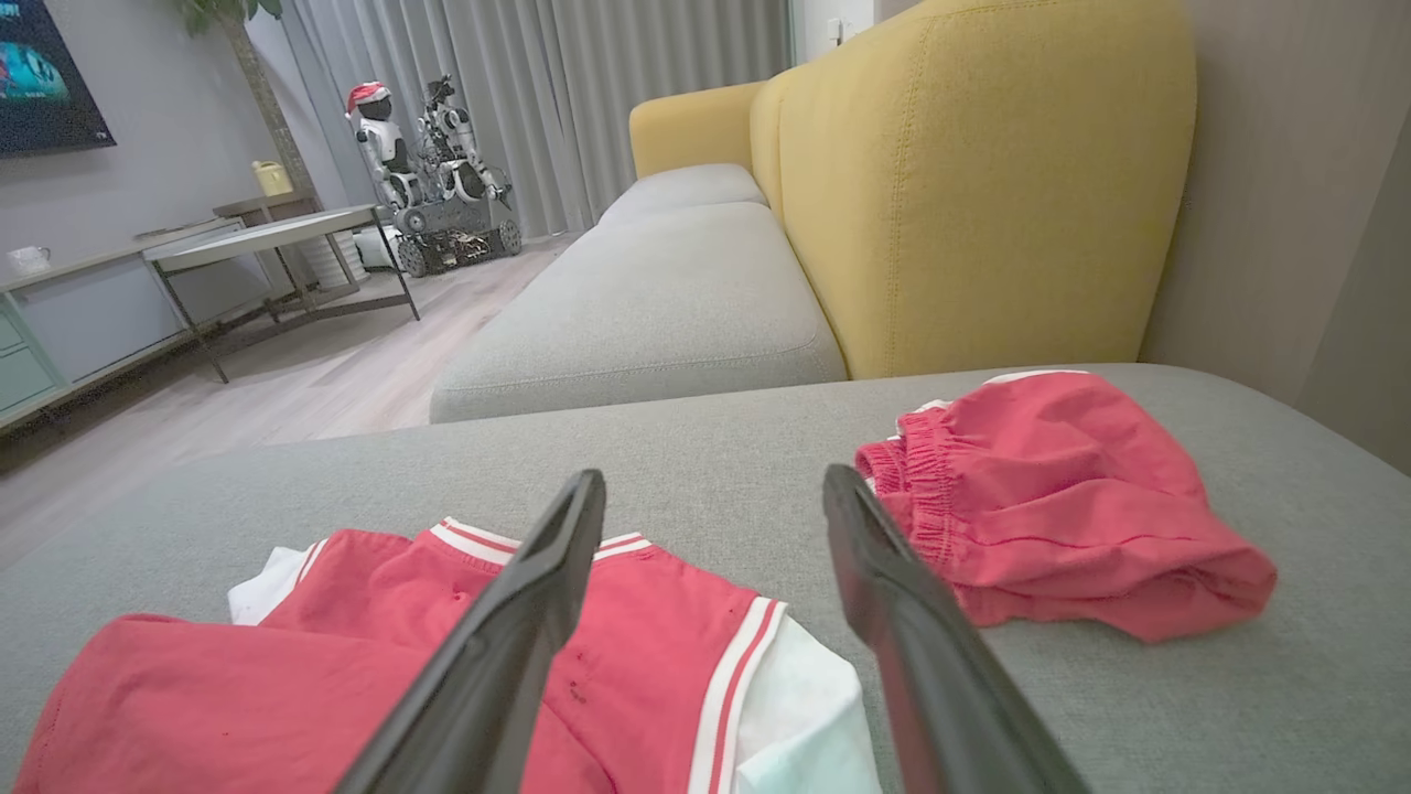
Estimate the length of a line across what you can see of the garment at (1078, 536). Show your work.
True size ~ 14.9 cm
Endpoints: (967, 395), (1159, 639)
Size in the image = sqrt((1159 - 967)**2 + (639 - 395)**2) = 310 px
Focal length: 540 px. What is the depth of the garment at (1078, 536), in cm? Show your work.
Distance from the camera = focal length * true size / size in the image = 540 * 14.9 / 310 = 26.0 cm
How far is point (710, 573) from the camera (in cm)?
28.8
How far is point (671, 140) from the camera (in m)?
2.72
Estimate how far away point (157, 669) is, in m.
0.22
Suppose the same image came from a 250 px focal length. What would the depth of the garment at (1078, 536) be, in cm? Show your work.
Distance from the camera = focal length * true size / size in the image = 250 * 14.9 / 310 = 12.0 cm
